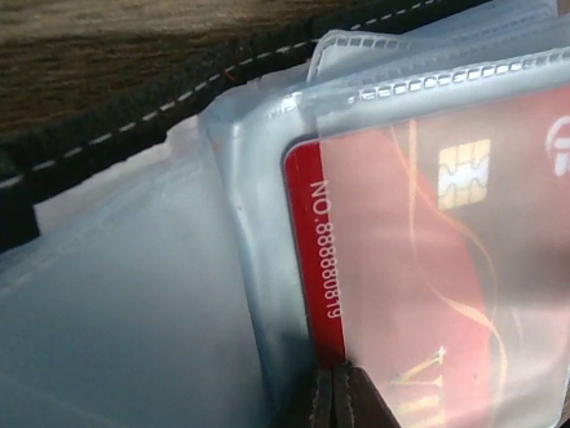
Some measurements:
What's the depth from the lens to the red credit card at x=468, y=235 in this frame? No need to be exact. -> 8 centimeters
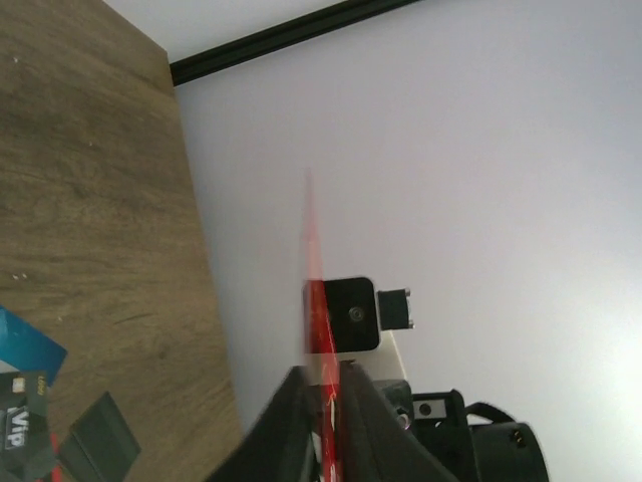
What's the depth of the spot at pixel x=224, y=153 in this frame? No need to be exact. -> 75 centimeters
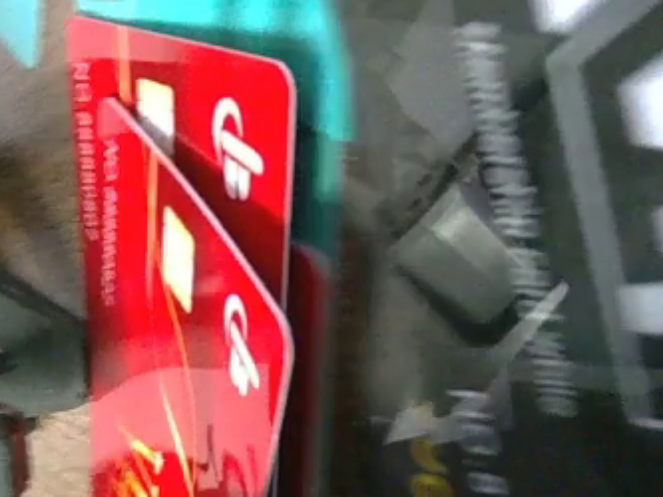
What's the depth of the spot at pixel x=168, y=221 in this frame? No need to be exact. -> 10 centimeters
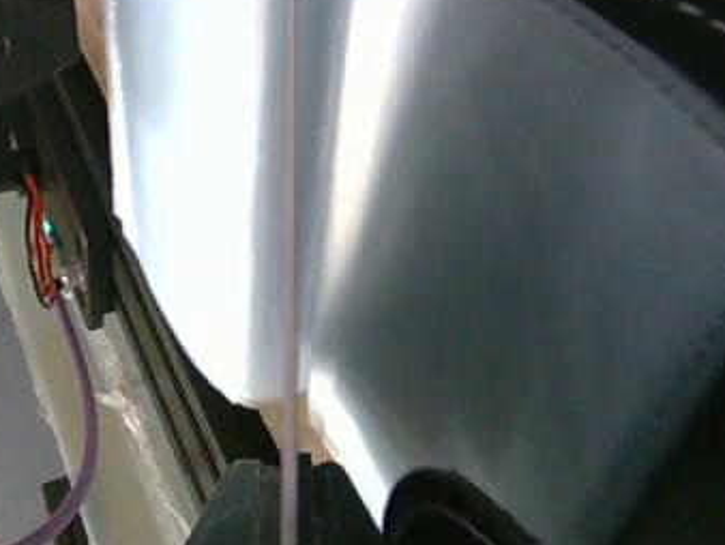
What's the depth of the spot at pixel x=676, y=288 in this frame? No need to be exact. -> 7 centimeters
